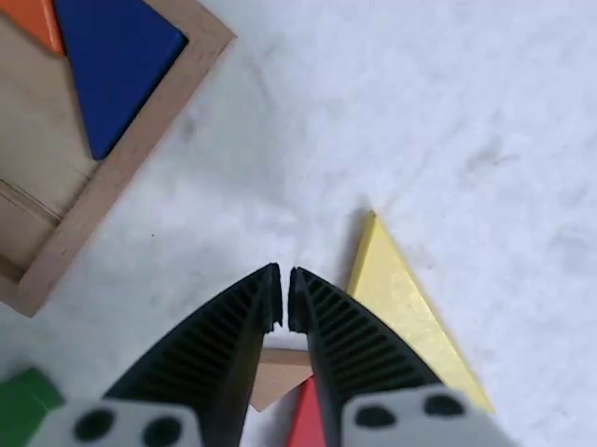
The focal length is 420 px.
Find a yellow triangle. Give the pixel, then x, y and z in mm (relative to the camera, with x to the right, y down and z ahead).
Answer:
(400,299), at (32, 26, 146)

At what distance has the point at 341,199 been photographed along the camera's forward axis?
0.143 meters

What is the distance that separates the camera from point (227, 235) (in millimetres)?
146

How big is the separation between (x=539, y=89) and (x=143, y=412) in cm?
13.9

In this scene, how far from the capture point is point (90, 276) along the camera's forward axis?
0.149m

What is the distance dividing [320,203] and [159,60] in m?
0.066

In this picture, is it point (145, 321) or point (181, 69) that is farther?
point (145, 321)

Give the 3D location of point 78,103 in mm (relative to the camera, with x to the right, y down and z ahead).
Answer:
(-73, -38, 134)

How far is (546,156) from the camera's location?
0.139 metres

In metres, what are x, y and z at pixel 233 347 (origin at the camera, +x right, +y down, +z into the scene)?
(-0.017, 0.028, 0.096)

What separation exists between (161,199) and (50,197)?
0.037 m

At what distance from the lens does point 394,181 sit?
141 millimetres

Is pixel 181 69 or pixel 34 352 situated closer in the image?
pixel 181 69

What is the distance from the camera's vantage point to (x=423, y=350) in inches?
6.00

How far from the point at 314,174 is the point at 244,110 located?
0.030 meters

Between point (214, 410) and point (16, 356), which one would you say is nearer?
point (214, 410)

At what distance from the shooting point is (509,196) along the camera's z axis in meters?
0.143

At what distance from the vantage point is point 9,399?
0.159m
